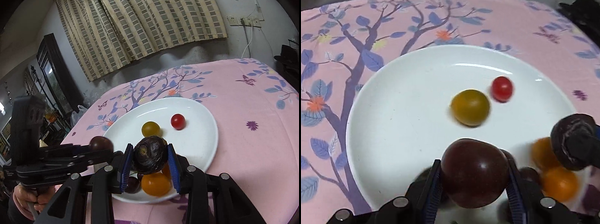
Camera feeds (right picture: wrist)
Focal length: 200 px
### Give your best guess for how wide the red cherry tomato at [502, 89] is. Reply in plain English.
The real-world width of the red cherry tomato at [502, 89] is close to 2.9 cm.

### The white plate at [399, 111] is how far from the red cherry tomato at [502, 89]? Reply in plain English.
The vector from the red cherry tomato at [502, 89] to the white plate at [399, 111] has a length of 12.2 cm.

